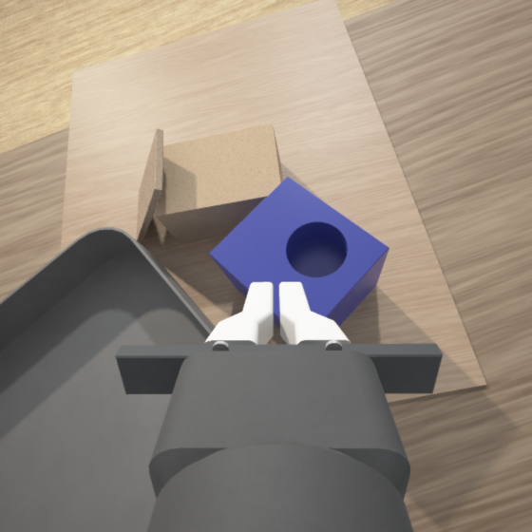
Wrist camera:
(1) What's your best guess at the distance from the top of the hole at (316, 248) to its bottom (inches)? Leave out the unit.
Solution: 0.9
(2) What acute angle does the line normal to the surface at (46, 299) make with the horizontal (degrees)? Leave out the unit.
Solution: 0
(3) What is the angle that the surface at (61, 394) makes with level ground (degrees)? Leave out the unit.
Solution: 0
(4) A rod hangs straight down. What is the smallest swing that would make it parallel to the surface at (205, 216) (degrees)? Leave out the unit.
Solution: 0
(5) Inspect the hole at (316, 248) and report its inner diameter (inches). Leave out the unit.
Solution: 1.4
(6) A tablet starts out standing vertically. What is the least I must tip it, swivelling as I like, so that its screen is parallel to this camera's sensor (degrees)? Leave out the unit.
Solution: 66
